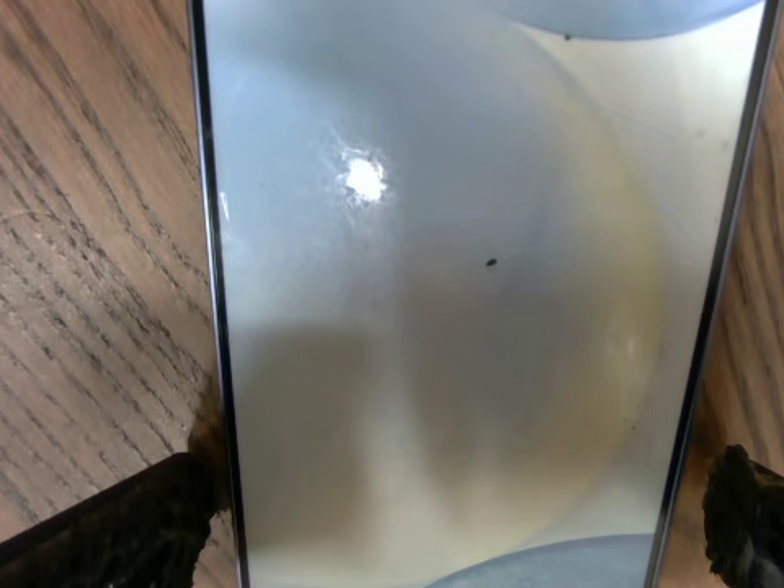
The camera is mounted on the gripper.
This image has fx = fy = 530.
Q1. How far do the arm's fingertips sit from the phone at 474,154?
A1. About 5.7 centimeters

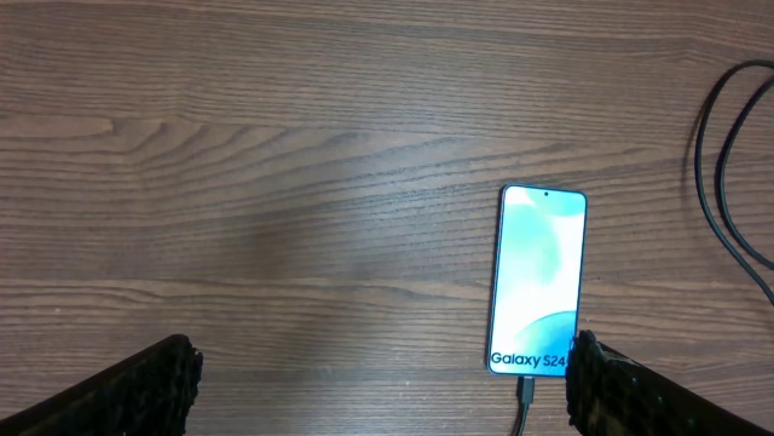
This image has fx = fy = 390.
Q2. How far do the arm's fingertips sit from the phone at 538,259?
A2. About 26.7 centimeters

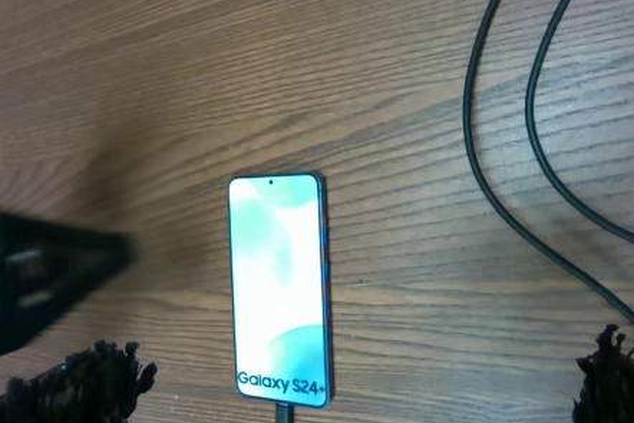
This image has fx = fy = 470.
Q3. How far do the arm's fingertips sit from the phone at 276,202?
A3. About 23.7 centimeters

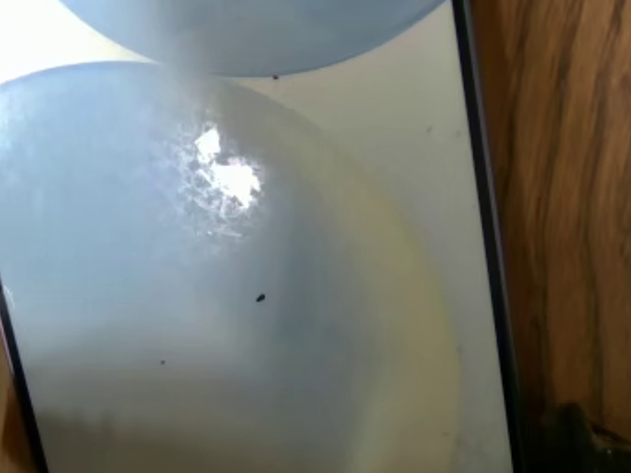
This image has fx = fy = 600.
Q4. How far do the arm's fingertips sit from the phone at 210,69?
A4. About 5.9 centimeters

